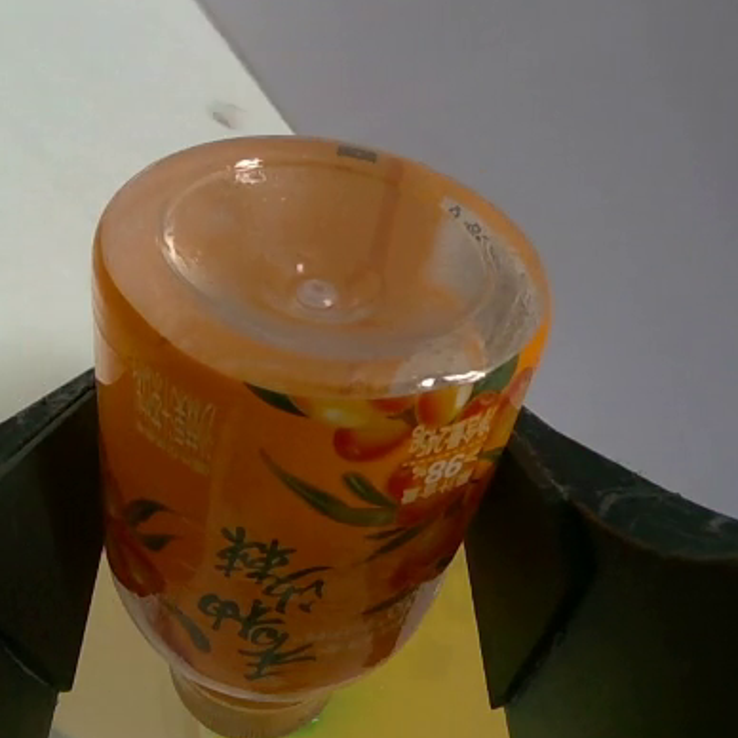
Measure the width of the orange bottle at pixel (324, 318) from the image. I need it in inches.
I'd put it at 2.2 in.
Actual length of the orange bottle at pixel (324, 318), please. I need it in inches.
close to 3.4 in
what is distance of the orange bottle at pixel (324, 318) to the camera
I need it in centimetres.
9.2 cm.
